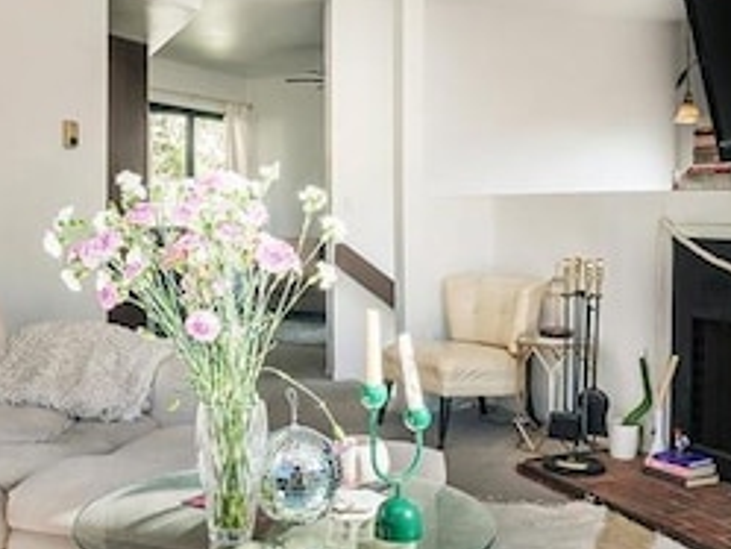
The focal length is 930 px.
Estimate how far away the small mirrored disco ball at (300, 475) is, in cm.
182.9
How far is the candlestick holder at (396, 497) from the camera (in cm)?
175.8
